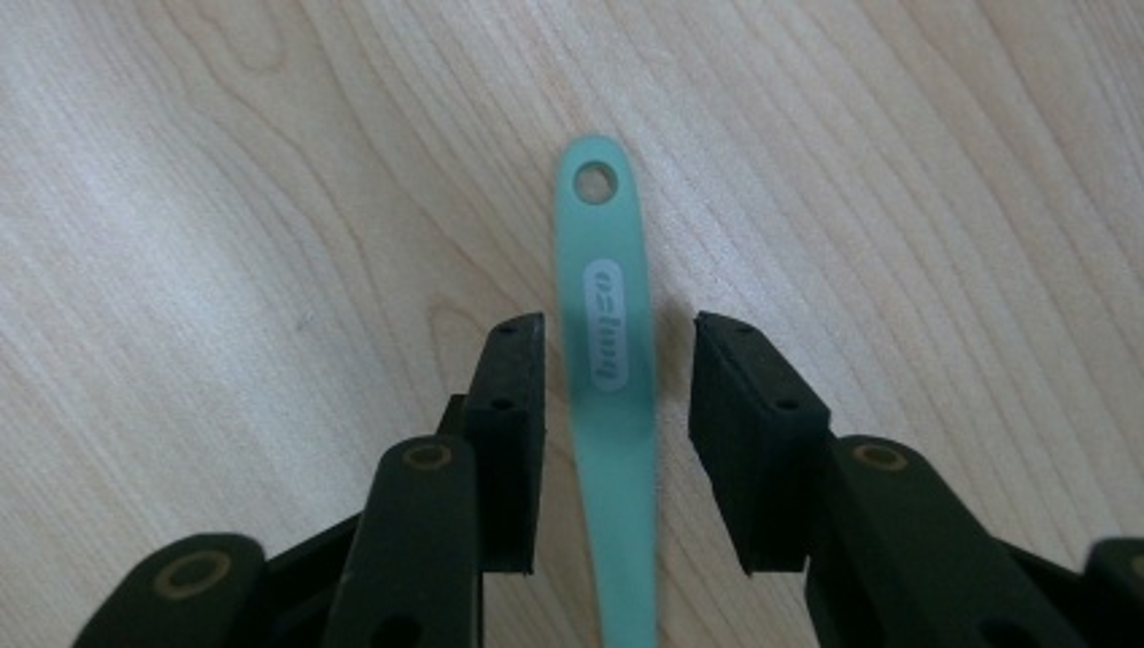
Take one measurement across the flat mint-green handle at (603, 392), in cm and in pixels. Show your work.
True span ~ 1.6 cm
Endpoints: (569, 396), (653, 388)
Apparent span = sqrt((653 - 569)**2 + (396 - 388)**2) = 84 px
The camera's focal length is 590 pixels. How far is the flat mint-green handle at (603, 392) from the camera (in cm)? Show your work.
Depth = focal length * true span / apparent span = 590 * 1.6 / 84 = 11.2 cm
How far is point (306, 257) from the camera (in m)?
0.116
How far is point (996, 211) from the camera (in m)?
0.114
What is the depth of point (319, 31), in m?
0.109
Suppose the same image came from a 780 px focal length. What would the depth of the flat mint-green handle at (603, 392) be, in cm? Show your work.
Depth = focal length * true span / apparent span = 780 * 1.6 / 84 = 14.9 cm
